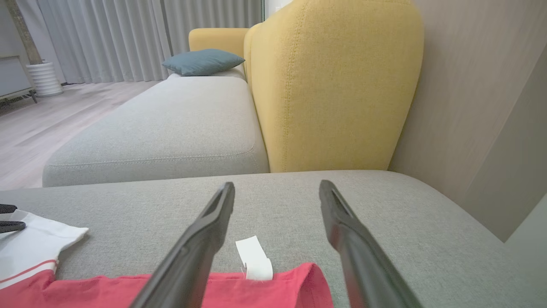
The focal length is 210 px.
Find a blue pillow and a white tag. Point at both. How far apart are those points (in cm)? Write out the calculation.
Blue pillow: pixel (201, 61), depth ~ 142.9 cm
White tag: pixel (254, 257), depth ~ 22.0 cm
Difference in the image plane ~ 96.7 cm
Depth difference = 142.9 - 22.0 = 120.9 cm
Total distance = sqrt(difference in the image plane**2 + depth difference**2) = sqrt(96.7**2 + 120.9**2) = 154.8 cm
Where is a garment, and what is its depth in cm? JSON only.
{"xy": [85, 290], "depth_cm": 17.9}
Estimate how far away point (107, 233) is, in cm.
24.5
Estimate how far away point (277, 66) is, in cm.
42.2
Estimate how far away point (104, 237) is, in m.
0.239
